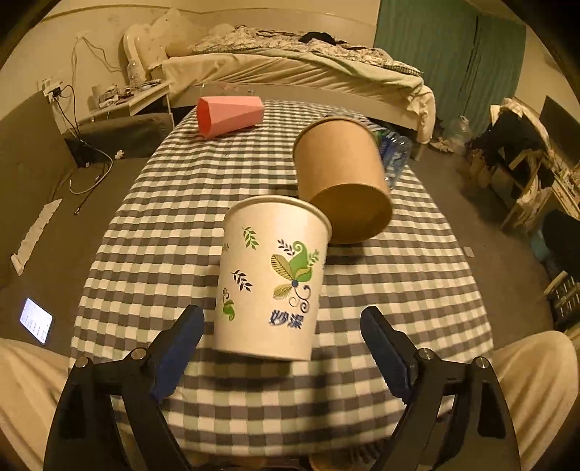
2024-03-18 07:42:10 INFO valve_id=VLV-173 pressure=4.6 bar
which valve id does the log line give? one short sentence the valve id is VLV-173.
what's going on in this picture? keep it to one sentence a dark two-fingered gripper is reaching toward a few cups on a black and white checked cloth, with a bed and green curtains in the background.
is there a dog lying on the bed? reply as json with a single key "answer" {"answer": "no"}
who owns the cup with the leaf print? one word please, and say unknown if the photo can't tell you unknown
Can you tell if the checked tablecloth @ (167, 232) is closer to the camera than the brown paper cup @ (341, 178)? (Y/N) N
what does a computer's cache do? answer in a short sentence it keeps often-used data close by so it can be fetched faster.
